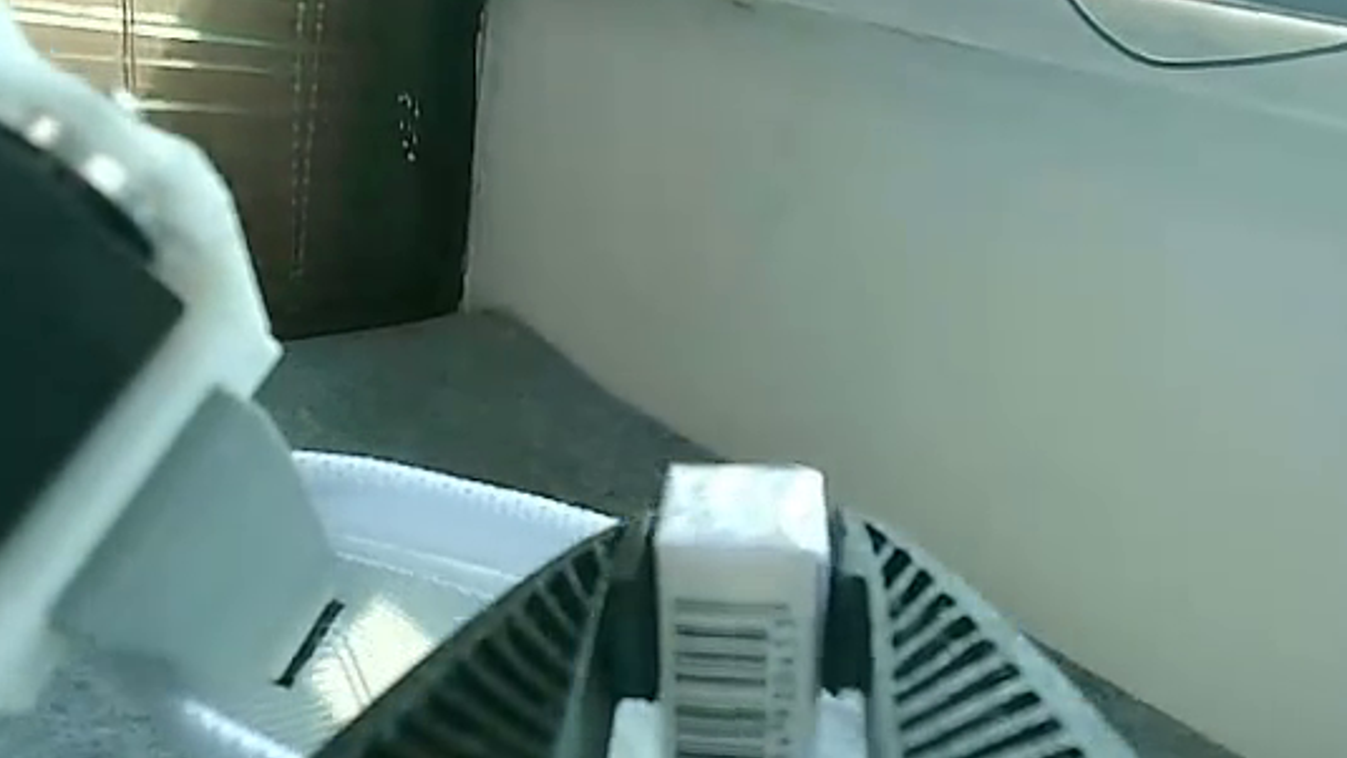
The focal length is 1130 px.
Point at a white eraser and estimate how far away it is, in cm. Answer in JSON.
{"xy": [736, 635], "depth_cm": 11.9}
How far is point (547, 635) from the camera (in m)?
0.108
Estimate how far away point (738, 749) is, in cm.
12.3
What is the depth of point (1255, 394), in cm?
39.9
